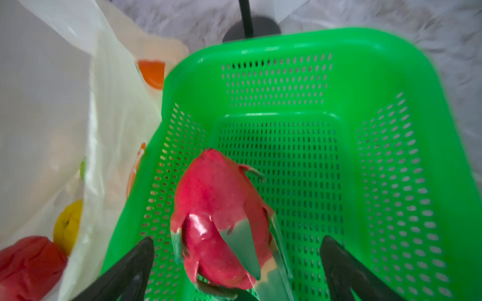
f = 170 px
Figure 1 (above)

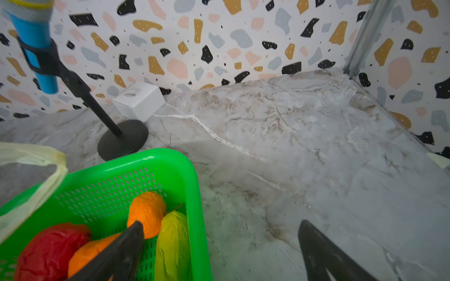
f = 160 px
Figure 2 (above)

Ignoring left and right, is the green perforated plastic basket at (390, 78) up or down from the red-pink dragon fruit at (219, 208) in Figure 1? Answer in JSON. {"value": "up"}
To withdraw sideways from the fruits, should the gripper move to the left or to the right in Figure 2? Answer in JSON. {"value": "right"}
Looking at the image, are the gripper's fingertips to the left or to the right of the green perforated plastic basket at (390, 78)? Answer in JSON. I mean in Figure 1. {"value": "left"}
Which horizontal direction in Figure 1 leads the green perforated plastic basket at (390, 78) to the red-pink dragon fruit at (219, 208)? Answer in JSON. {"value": "left"}
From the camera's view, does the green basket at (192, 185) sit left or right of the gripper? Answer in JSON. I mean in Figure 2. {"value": "left"}
